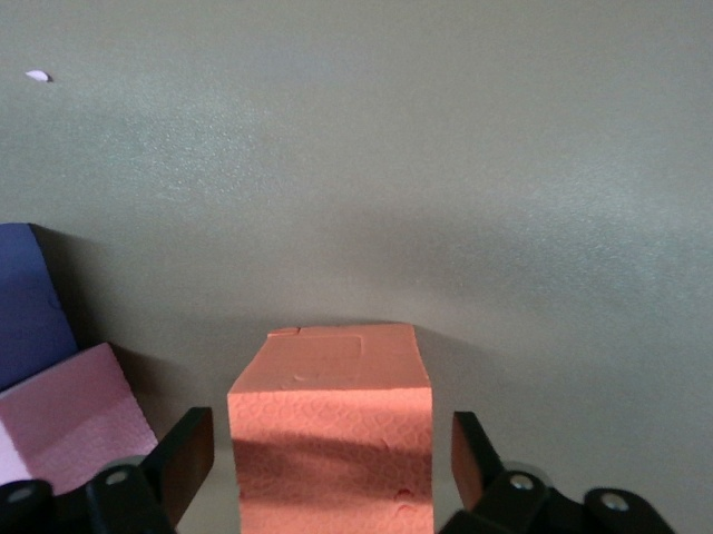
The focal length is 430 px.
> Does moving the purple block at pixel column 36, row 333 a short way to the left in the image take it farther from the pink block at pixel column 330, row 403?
yes
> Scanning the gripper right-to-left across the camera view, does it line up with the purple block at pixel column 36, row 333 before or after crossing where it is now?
after
